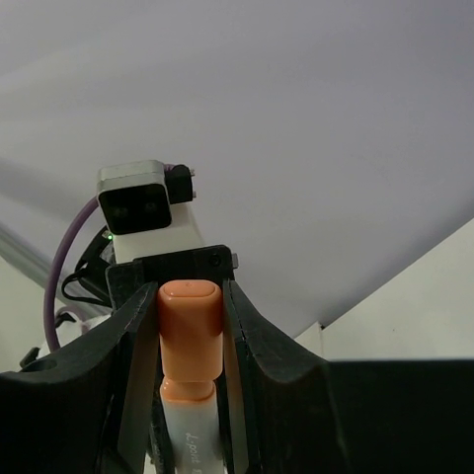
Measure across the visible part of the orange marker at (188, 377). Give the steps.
True span: about 1.9 cm
Opposite edges: (165, 377), (218, 377)
Apparent span = 218 - 165 = 53 px
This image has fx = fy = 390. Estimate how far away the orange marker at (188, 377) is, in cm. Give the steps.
Distance = focal length * true span / apparent span = 390 * 1.9 / 53 = 14.0 cm
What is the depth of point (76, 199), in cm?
72.5
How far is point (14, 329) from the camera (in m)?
0.975
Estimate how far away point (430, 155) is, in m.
0.567
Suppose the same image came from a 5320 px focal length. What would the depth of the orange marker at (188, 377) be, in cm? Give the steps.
Distance = focal length * true span / apparent span = 5320 * 1.9 / 53 = 190.7 cm
